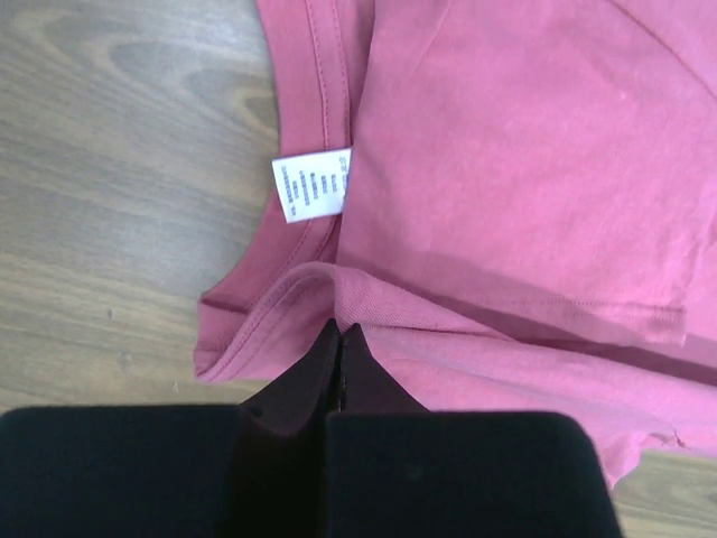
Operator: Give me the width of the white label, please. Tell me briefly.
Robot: Roughly 2.8 cm.
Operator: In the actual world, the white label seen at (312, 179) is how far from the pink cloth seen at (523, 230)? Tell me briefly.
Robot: approx 10.1 cm
